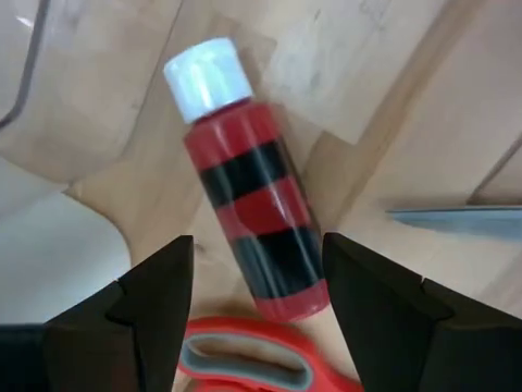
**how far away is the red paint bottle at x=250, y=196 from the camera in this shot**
120mm.

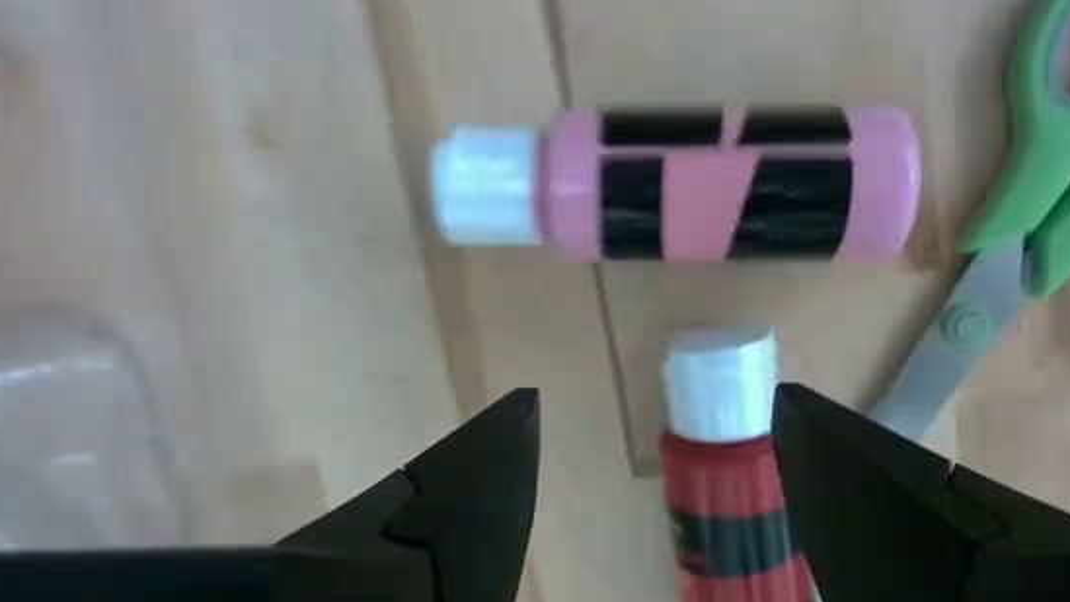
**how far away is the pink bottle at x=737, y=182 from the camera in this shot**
127mm.

